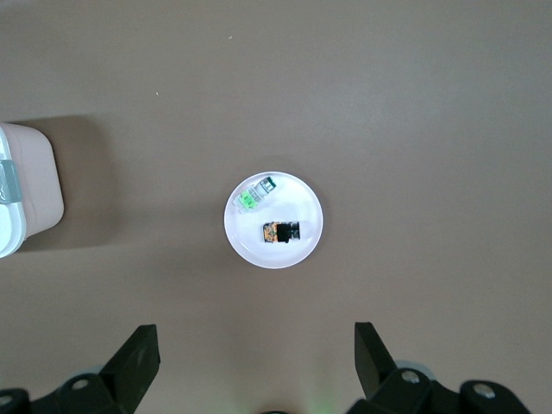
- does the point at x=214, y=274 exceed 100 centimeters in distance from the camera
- no
